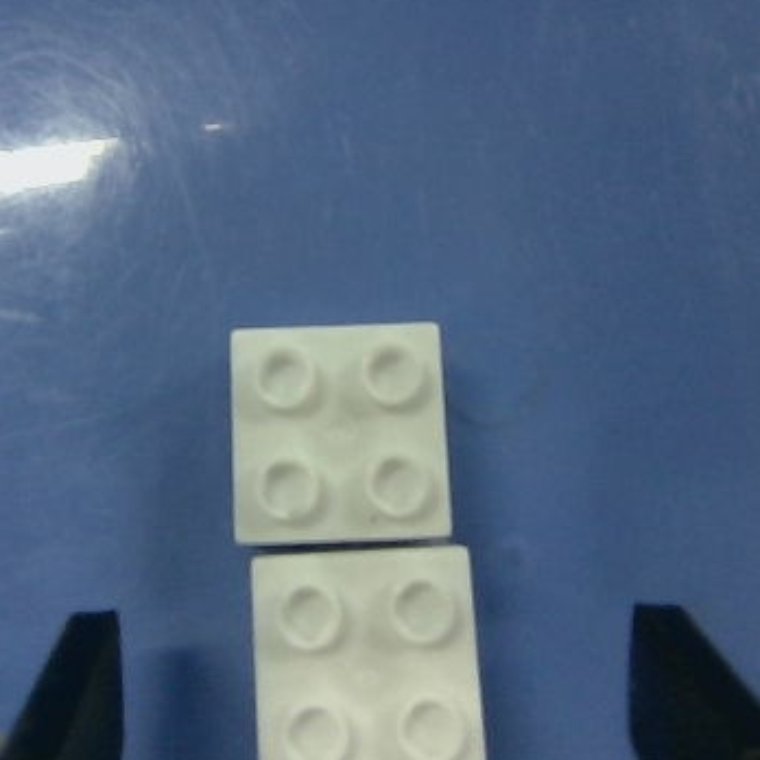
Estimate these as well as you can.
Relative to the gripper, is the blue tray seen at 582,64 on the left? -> no
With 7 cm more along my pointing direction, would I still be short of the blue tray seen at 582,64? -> no
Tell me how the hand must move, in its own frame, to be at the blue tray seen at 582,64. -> right by 3.9 cm; up by 9.4 cm; forward by 3.4 cm
